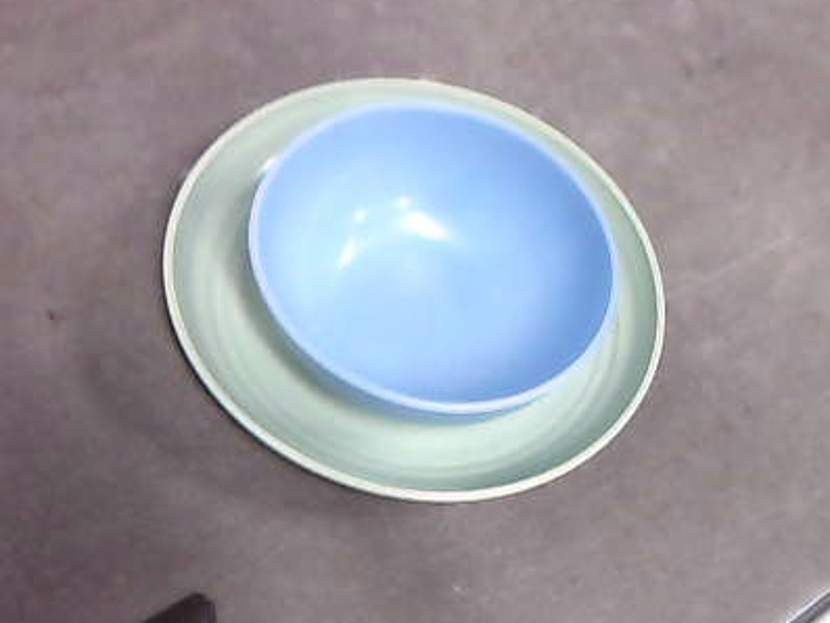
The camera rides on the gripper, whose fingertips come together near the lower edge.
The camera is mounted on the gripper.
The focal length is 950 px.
Is the gripper going to be short of the green plate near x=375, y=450 even after moving 15 inches in the direction it points? -> Nope.
The green plate: left or right of the hand? Tell me briefly. -> My answer: left.
Does the blue bowl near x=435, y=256 lie closer than 30 inches to the tips of the claw? -> Yep.
